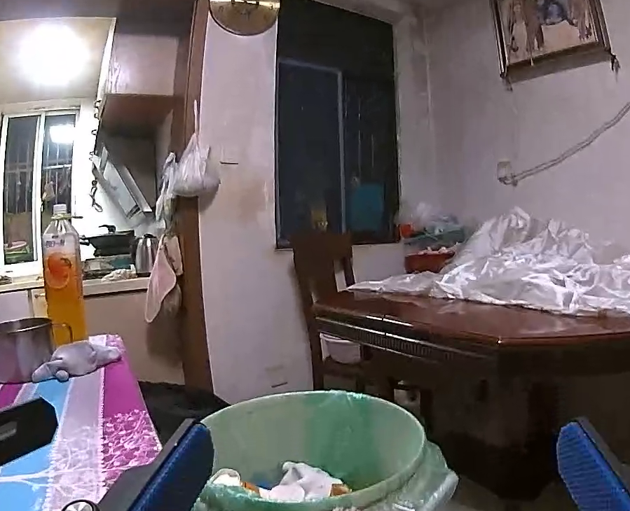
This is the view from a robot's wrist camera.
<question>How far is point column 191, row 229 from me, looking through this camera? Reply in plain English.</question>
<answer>About 1.72 metres.</answer>
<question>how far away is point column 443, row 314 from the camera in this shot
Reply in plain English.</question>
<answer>Roughly 0.84 metres from the viewpoint.</answer>
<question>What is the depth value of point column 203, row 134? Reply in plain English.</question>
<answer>Depth: 1.73 metres.</answer>
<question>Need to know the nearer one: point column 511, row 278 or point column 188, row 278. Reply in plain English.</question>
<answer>It looks like point column 511, row 278 is nearer.</answer>
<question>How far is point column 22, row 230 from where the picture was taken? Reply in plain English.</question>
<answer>That's 3.16 metres.</answer>
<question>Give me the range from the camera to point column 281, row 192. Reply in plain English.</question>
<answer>Roughly 1.98 metres from the viewpoint.</answer>
